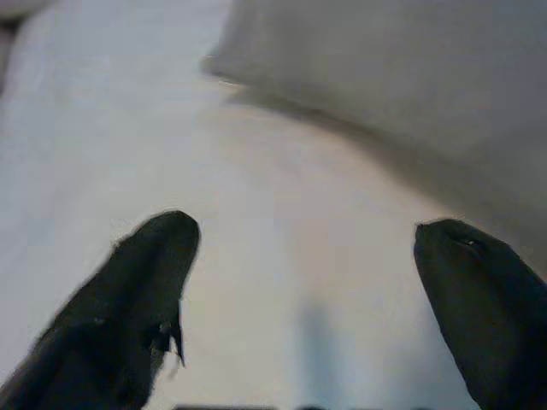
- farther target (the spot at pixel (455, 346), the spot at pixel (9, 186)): the spot at pixel (9, 186)
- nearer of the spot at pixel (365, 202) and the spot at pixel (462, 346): the spot at pixel (462, 346)
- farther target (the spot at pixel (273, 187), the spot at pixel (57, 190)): the spot at pixel (57, 190)
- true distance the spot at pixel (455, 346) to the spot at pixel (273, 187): 20cm
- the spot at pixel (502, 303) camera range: 7cm
